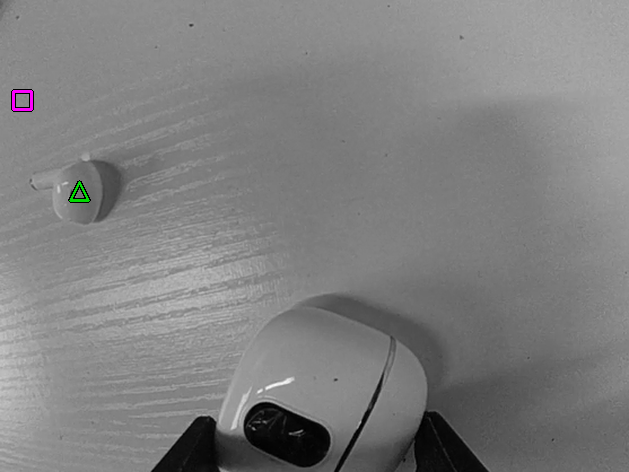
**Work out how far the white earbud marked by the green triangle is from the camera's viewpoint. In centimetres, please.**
9.5 centimeters

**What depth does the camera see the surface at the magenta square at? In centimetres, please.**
10.7 centimeters

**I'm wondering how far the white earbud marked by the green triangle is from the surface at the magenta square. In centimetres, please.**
5.6 centimeters

